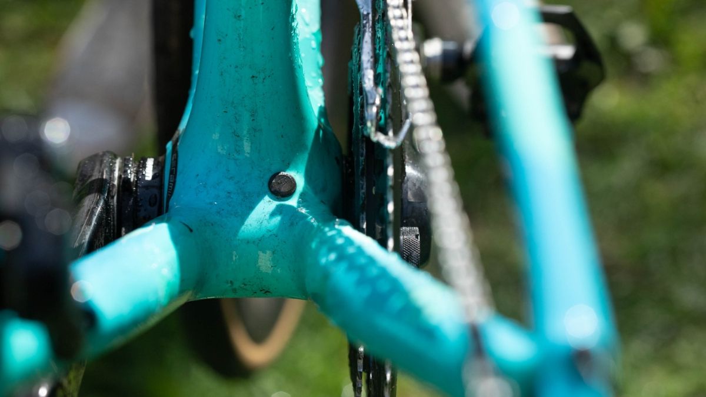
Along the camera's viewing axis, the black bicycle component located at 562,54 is 66.3 cm out.
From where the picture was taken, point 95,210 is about 52.8 cm away.
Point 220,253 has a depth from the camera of 52.7 cm.
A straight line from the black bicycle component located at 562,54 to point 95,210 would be 26.8 cm long.
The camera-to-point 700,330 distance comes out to 85.6 cm.
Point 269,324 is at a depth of 84.8 cm.
